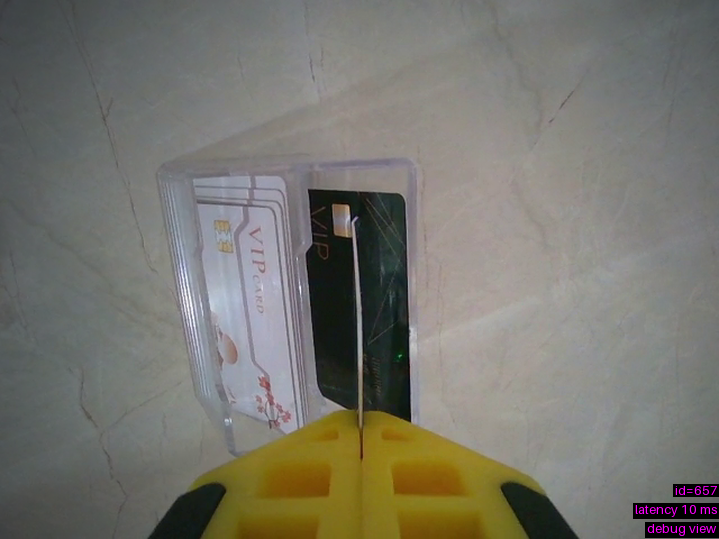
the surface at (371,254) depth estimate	13 cm
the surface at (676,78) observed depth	21 cm
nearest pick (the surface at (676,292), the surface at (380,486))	the surface at (380,486)
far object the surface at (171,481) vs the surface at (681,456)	the surface at (681,456)
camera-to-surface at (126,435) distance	20 cm
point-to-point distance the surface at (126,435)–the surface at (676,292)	29 cm
